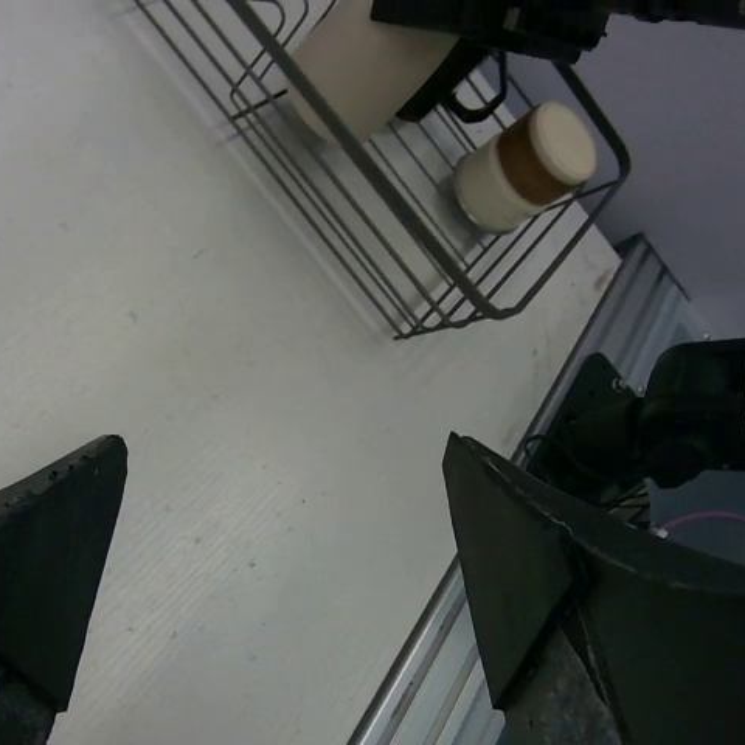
range the dish rack at 342,185 to the beige cup at 531,163: 139 millimeters
camera-to-beige cup at 531,163 distance: 439 millimeters
the beige cup at 531,163 aperture needed: 64 millimeters
